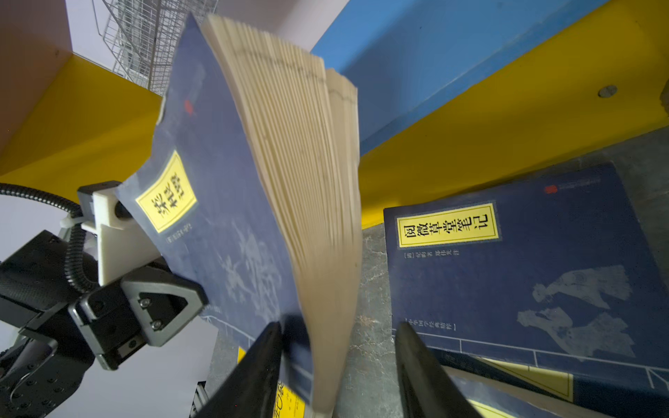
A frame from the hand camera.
Input: If you number the objects in this photo along a horizontal line so that the navy book at <526, 280> gets a larger number than the top book at <242, 195>, do you start counting from the right or left?
Output: left
Input: Between the top book at <242, 195> and the navy book at <526, 280>, which has the smaller pixel column number, counting from the image's left edge: the top book at <242, 195> or the navy book at <526, 280>?
Output: the top book
Input: With y pointing up, when moving the mouse from the navy book at <526, 280> to the top book at <242, 195>, is the vertical offset positive or negative?
Output: positive
Input: For an observer way out past the navy book at <526, 280> and the top book at <242, 195>, facing the camera, which would be the foreground object, the top book at <242, 195> or the navy book at <526, 280>?
Output: the navy book
Input: Would `dist(the top book at <242, 195>) > dist(the navy book at <526, 280>)` evaluate to true, with dist measured from the camera?
Output: no
